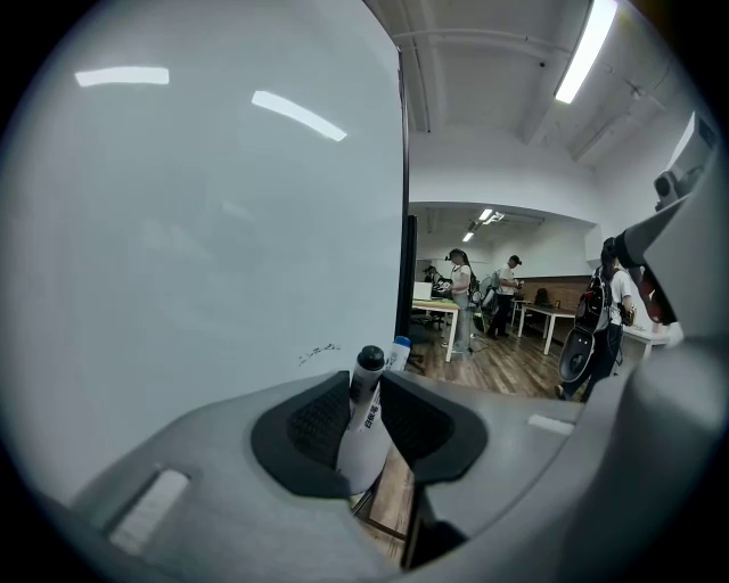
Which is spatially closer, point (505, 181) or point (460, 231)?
point (505, 181)

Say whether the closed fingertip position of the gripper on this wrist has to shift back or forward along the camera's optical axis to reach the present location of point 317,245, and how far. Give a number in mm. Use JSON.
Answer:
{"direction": "forward", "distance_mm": 22}

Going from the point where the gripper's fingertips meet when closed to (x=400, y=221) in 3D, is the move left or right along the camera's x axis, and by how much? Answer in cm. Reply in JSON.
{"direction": "right", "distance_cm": 5.2}

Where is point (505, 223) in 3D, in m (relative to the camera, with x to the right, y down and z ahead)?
(3.458, -1.575, 3.350)

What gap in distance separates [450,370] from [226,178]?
237.7 centimetres

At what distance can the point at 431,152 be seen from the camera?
202.0 cm

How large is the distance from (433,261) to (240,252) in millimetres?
4455

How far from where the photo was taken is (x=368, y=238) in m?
0.194

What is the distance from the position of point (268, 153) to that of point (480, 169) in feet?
9.398

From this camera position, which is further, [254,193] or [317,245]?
[317,245]

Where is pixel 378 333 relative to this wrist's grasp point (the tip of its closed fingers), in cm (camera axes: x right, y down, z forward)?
(1.4, 1.1, 12.8)

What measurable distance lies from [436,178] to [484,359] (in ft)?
8.849

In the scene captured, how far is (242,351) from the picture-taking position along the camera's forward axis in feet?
0.287

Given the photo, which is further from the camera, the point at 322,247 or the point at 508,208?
the point at 508,208

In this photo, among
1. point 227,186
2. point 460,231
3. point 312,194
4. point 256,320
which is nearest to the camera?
point 227,186

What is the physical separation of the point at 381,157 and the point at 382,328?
0.241 metres

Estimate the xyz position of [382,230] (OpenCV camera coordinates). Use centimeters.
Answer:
(2.5, -7.6, 22.0)

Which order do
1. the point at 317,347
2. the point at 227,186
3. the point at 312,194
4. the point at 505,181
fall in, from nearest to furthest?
1. the point at 227,186
2. the point at 312,194
3. the point at 317,347
4. the point at 505,181

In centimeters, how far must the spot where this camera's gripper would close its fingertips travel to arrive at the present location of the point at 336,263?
9.3

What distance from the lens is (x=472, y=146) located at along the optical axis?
5.908 ft

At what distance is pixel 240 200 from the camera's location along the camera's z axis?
0.258 ft

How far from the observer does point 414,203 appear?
2.236 meters

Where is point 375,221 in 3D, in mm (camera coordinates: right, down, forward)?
(15, -82, 203)

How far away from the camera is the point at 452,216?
3.808 meters

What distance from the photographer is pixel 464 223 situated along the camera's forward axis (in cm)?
373.4

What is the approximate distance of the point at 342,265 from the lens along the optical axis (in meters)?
0.160

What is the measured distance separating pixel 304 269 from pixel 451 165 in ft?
9.205
